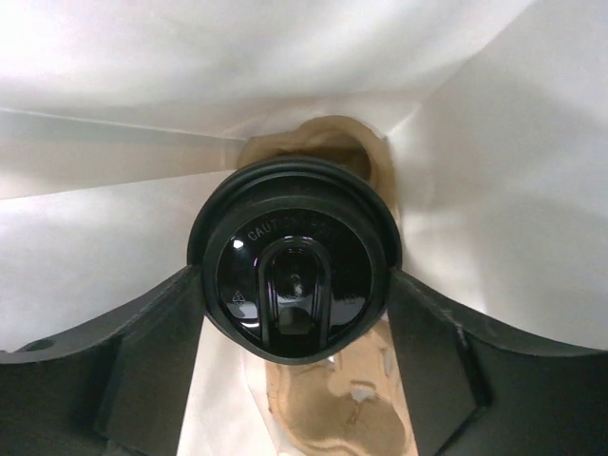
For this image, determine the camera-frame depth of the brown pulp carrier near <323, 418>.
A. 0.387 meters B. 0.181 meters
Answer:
B.
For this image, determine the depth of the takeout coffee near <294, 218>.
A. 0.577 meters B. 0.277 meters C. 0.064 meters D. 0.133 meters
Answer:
D.
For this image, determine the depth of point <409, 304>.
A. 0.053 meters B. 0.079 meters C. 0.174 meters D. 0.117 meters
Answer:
D.
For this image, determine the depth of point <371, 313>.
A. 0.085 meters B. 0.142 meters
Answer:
B.
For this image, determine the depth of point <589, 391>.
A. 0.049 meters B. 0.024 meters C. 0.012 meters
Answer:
A.
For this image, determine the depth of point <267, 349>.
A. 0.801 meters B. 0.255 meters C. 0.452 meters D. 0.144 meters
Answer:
D.
